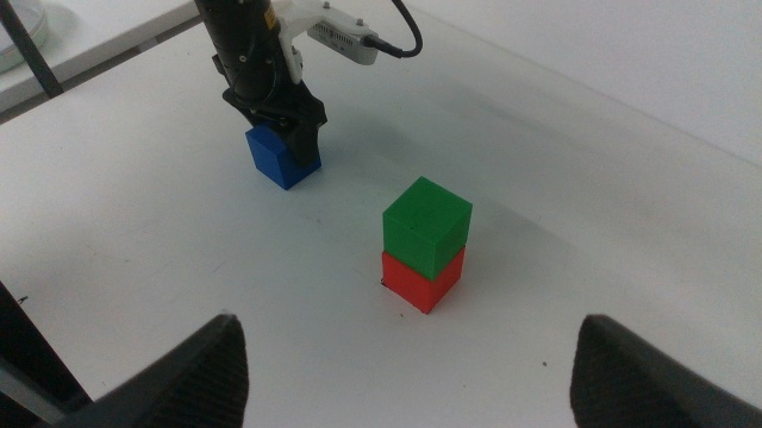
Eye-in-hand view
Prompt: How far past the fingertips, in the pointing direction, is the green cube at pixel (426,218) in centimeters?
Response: 27.3cm.

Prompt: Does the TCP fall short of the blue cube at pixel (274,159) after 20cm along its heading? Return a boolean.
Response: True

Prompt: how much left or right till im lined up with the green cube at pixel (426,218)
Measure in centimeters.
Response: I'd say 2.6cm to the right.

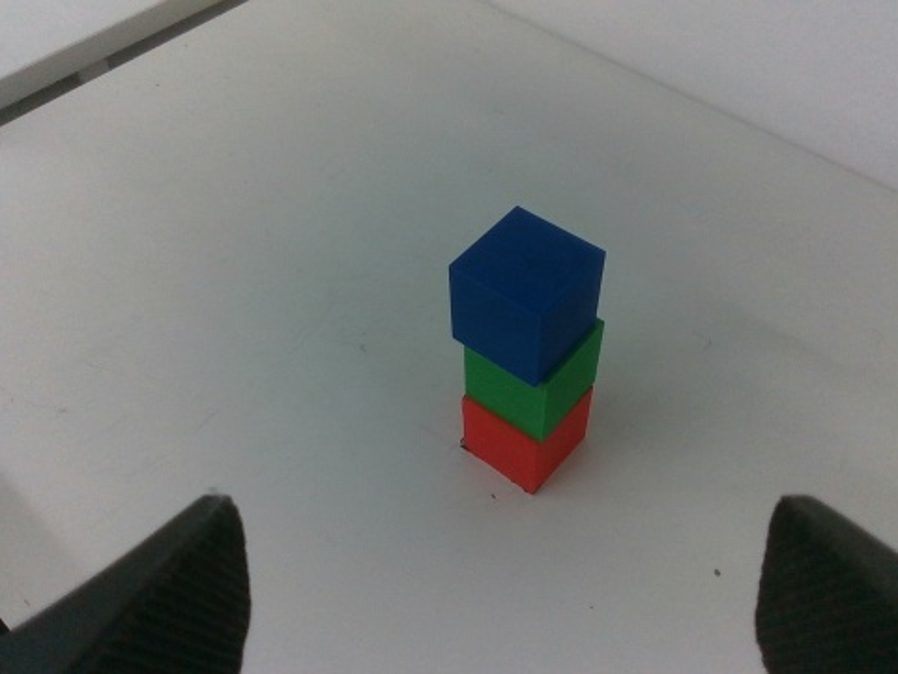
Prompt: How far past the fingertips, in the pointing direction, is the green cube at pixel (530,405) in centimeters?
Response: 26.7cm.

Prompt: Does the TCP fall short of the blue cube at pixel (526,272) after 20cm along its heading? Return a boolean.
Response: True

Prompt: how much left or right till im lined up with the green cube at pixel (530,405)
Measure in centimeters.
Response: I'd say 2.6cm to the right.

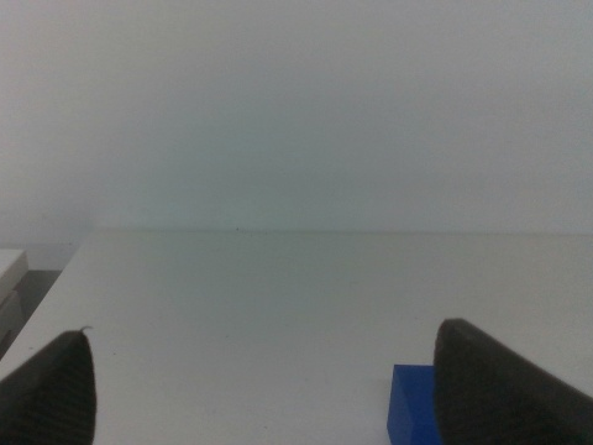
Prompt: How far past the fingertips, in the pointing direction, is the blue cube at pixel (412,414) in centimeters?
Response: 15.8cm.

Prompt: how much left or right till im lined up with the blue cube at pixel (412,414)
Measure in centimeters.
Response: I'd say 9.0cm to the right.

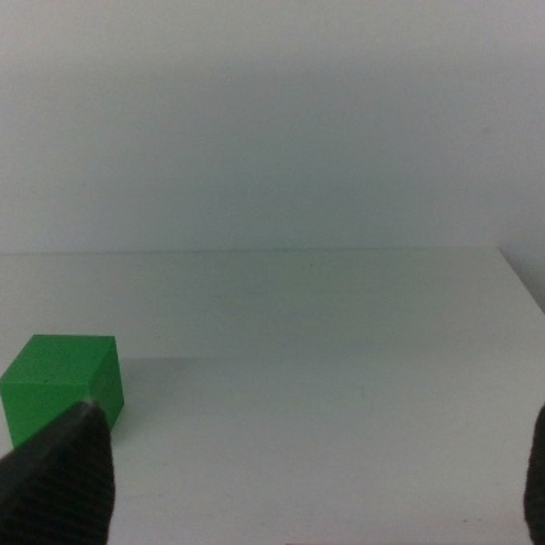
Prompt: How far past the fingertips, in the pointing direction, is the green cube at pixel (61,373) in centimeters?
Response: 23.7cm.

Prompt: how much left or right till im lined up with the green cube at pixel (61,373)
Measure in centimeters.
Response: I'd say 13.2cm to the left.

